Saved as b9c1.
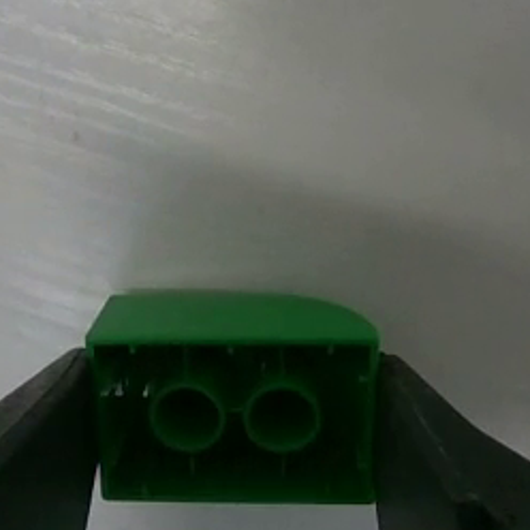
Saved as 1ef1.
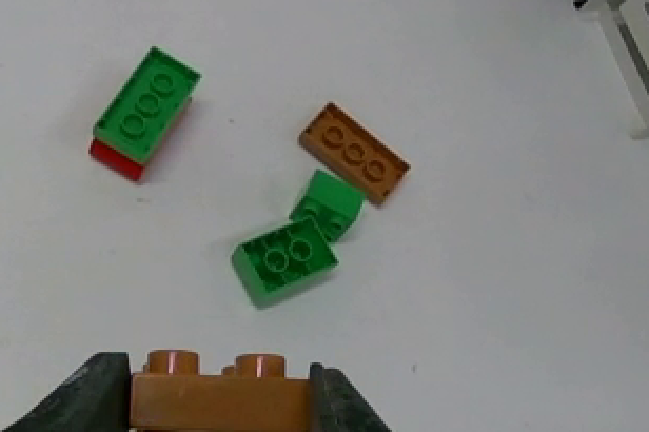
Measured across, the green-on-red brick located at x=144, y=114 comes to 3 cm.
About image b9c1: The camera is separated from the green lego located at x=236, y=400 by 14 cm.
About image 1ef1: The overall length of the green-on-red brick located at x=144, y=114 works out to 7 cm.
